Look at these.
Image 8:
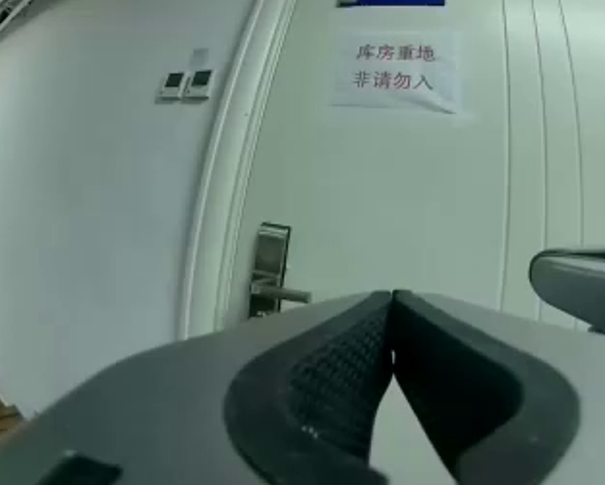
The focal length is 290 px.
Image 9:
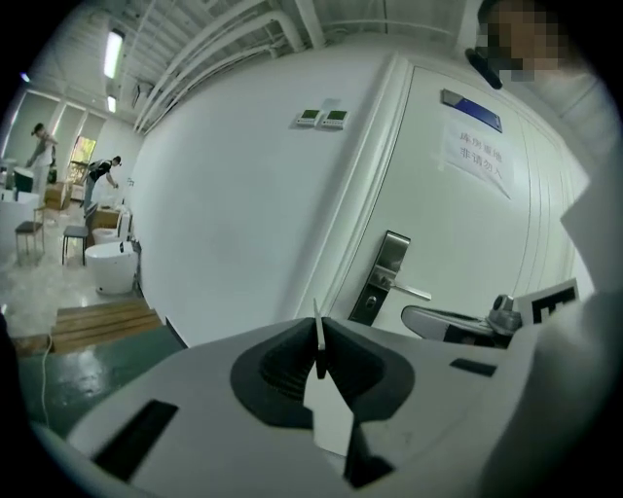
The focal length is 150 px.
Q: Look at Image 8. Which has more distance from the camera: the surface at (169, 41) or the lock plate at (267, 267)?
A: The surface at (169, 41)
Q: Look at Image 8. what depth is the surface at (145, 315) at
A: 79.9 centimetres
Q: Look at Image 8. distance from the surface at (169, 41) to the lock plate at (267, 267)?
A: 79.9 centimetres
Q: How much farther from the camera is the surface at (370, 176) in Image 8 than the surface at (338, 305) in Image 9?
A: 15.3 centimetres
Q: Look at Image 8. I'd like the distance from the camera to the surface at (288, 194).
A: 63.6 centimetres
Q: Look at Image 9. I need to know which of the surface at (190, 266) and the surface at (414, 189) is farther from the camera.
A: The surface at (190, 266)
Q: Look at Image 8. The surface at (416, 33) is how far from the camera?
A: 51.0 centimetres
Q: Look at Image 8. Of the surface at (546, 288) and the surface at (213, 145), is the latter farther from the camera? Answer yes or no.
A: Yes
